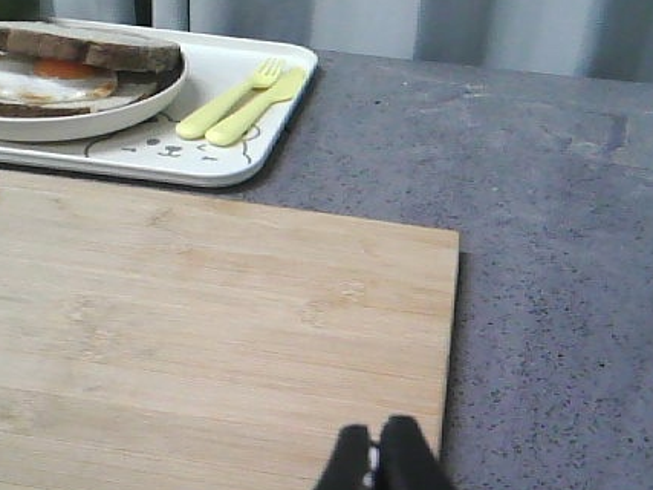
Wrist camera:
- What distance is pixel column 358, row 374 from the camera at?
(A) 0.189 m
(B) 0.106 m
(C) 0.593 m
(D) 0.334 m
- D
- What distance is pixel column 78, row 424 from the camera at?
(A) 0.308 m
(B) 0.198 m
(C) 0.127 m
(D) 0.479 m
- A
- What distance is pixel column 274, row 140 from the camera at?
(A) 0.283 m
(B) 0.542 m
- B
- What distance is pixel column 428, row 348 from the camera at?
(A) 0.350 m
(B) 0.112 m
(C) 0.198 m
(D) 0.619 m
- A
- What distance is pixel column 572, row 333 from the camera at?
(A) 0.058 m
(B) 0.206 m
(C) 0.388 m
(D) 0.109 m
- C
